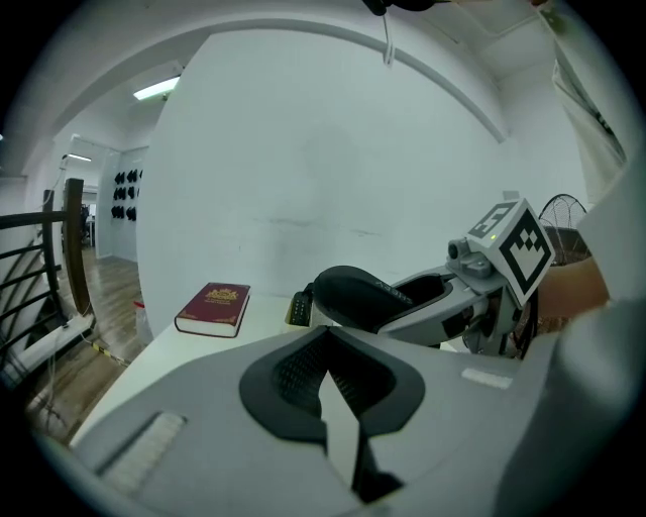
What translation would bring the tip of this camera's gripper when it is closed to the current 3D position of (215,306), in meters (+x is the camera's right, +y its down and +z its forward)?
(-0.294, 0.081, 0.230)

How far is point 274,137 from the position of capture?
0.444 m

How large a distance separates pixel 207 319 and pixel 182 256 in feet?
1.148

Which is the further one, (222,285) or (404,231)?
(404,231)

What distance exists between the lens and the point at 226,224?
47.3 cm

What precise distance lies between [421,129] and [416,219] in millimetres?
455

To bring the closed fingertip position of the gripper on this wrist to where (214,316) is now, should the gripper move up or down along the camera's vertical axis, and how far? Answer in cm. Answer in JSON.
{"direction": "down", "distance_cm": 9.2}

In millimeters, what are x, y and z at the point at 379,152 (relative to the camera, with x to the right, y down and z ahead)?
(218, -409, 520)

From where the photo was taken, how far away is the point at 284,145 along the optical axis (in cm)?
45.7

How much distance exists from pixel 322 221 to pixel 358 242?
0.161 meters

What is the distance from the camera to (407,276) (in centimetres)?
64.3

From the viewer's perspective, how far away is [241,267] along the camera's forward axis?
0.508m

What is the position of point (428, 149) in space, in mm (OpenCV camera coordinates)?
(497, -504, 555)

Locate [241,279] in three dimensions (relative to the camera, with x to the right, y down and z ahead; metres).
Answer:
(-0.302, 0.087, 0.515)

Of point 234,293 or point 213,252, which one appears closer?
point 234,293

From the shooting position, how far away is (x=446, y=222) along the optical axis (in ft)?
2.111

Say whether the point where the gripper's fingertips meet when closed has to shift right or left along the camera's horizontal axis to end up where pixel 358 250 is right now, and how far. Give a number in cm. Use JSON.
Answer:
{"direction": "right", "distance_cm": 12.5}

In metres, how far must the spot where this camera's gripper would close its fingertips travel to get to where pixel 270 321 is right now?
0.361

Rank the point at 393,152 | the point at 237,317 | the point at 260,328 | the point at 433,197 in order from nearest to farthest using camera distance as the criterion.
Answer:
the point at 237,317 < the point at 260,328 < the point at 393,152 < the point at 433,197

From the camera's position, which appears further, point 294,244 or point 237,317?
point 294,244

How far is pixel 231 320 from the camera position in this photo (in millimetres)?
304

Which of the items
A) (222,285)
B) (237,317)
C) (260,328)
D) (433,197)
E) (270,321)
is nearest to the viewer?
(237,317)

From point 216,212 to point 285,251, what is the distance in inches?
11.19

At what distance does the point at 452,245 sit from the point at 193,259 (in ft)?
2.344

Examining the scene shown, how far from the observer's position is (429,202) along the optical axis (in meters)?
0.602

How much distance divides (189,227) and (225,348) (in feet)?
1.476

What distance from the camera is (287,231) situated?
0.517 m
